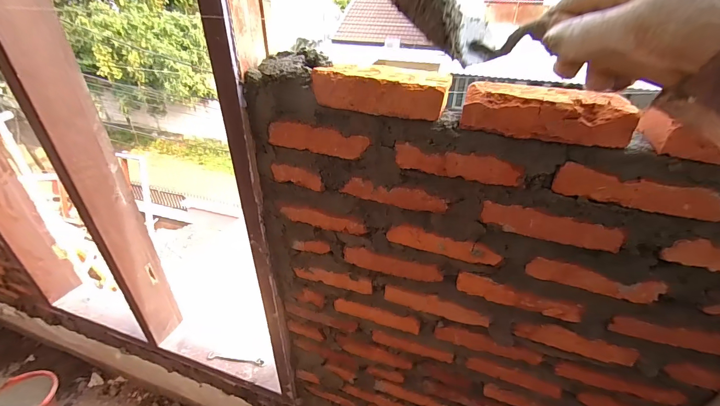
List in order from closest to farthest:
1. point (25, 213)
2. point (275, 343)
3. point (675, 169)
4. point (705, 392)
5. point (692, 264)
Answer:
point (675, 169) < point (692, 264) < point (705, 392) < point (275, 343) < point (25, 213)

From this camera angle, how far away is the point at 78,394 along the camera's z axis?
1.54 meters

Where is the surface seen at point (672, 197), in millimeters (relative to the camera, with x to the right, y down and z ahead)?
(382, -7, 403)

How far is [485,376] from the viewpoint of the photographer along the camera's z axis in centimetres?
71.8

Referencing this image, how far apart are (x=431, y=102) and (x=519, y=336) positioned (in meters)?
0.45

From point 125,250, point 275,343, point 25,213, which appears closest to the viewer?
point 275,343

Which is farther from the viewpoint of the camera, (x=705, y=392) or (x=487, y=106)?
(x=705, y=392)

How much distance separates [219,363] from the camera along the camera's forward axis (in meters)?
1.16

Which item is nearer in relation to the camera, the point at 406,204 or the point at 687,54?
the point at 687,54

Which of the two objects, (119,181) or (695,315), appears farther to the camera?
(119,181)

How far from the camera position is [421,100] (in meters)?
0.44

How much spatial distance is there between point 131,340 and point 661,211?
169.7 centimetres

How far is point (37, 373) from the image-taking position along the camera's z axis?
1.41 metres

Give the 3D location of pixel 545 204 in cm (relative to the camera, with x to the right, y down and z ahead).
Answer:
(25.9, 0.2, 46.0)

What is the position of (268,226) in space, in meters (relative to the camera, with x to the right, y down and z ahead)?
(-0.186, 0.048, 0.671)

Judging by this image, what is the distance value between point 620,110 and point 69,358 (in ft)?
7.87

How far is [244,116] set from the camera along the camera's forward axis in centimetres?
54.3

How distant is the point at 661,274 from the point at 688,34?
0.39 m

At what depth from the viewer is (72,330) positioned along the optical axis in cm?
144.5

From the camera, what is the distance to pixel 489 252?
0.53m

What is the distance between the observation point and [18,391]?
1.34 meters

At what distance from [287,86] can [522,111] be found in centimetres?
33.2

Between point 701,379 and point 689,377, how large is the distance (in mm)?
14
